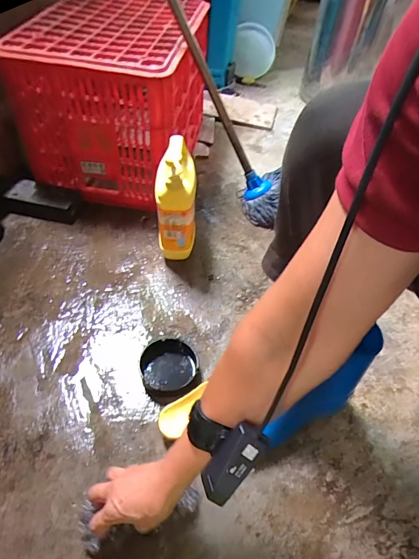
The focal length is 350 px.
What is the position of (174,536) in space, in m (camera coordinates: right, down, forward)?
(-0.047, 0.344, 0.458)

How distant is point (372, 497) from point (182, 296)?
0.472 m

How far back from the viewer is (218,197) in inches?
39.88

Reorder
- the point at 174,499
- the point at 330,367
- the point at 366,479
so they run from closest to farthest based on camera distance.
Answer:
1. the point at 330,367
2. the point at 174,499
3. the point at 366,479

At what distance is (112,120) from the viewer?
756mm

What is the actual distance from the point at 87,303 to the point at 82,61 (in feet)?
1.535

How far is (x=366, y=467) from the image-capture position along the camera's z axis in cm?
53.7

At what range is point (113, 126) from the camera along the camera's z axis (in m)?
0.772

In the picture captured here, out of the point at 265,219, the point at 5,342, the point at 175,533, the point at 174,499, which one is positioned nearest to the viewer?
the point at 174,499

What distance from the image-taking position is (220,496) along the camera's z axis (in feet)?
0.995

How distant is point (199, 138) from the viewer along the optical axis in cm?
124.7

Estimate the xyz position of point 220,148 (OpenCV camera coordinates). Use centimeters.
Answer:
(3.6, -43.4, 119.1)

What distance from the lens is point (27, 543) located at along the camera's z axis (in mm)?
447

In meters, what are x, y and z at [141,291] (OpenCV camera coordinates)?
(-0.144, 0.026, 0.746)

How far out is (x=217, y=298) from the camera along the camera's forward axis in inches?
29.23

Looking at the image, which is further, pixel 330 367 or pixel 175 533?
pixel 175 533

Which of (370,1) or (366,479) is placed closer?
(366,479)

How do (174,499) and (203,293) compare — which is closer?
(174,499)

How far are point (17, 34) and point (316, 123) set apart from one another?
745 mm

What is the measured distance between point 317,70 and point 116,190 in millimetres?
1265

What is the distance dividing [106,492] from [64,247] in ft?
1.831

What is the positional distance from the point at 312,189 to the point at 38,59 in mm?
677

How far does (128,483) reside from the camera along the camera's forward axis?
401mm
